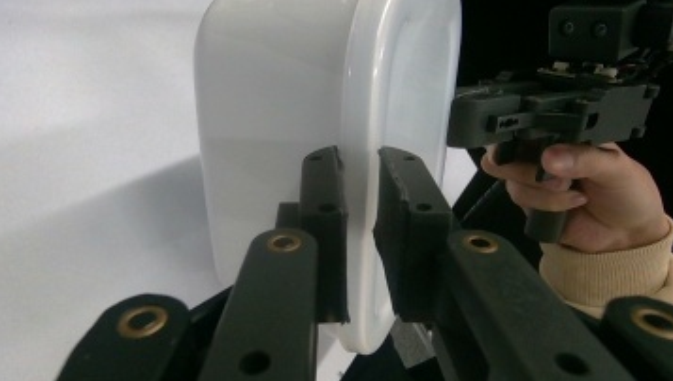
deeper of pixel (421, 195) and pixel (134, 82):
pixel (134, 82)
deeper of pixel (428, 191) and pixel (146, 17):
pixel (146, 17)
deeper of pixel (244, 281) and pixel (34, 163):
pixel (34, 163)
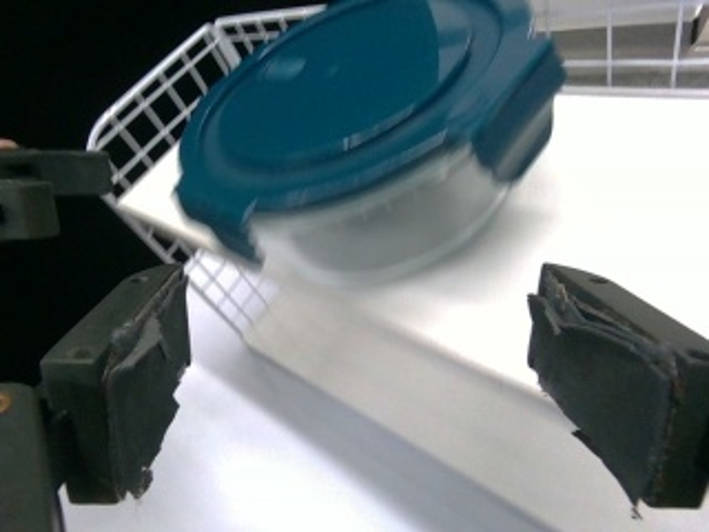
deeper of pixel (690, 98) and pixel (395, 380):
pixel (395, 380)
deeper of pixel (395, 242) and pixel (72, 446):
pixel (395, 242)
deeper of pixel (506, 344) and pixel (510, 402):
pixel (510, 402)
